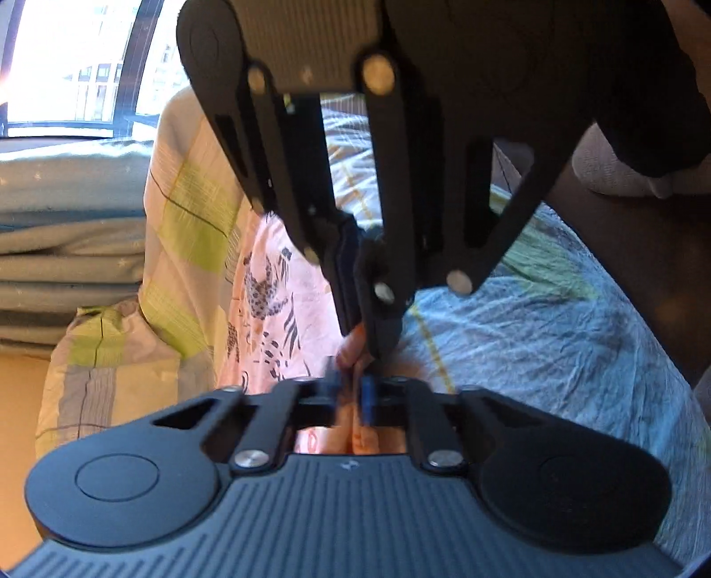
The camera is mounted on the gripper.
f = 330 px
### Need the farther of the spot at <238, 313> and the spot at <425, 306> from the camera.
The spot at <238, 313>

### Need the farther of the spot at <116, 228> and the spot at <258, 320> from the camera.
The spot at <116, 228>

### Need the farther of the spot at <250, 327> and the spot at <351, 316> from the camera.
The spot at <250, 327>

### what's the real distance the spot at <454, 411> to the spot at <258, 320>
235 millimetres

